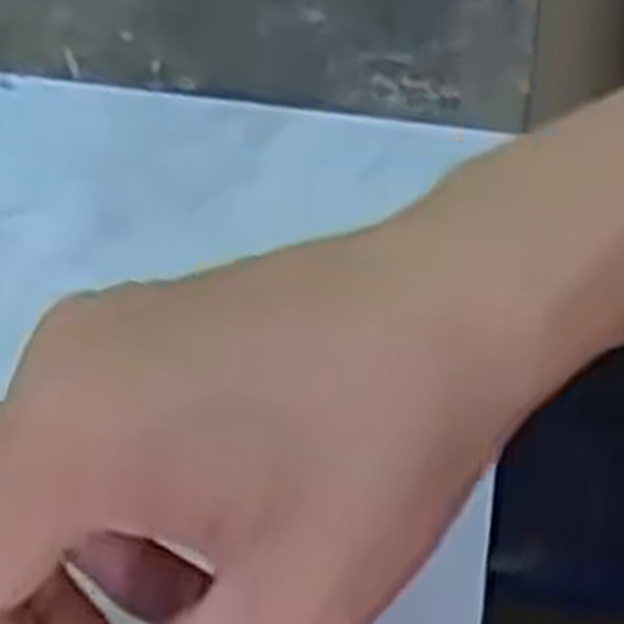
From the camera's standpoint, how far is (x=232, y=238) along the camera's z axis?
1.393 feet

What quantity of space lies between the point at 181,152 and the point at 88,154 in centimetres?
2.8

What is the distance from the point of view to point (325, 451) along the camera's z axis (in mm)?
264

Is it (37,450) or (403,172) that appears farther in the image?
(403,172)

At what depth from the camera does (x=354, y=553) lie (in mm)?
267

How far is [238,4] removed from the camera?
0.484 m

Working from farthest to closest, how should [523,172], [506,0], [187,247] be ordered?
1. [506,0]
2. [187,247]
3. [523,172]

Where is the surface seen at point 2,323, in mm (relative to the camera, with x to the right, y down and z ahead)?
(-87, 3, 411)

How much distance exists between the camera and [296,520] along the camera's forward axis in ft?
0.862

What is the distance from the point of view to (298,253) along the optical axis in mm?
297

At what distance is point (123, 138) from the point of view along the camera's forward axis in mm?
439

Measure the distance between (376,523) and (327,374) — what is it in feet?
0.093

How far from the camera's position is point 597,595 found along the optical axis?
40.29 inches

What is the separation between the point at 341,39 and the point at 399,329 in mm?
225

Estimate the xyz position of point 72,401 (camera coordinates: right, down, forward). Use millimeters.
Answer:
(-43, 16, 261)

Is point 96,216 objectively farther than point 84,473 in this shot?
Yes

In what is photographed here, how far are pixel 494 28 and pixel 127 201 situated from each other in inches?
5.59

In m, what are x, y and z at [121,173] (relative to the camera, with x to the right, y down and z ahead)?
(-0.057, -0.041, 0.433)

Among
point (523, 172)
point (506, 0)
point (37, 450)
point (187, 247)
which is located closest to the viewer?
point (37, 450)

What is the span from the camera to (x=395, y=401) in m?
0.267

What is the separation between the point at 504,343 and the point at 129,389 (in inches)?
2.73

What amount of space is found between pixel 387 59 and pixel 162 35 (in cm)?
7.7
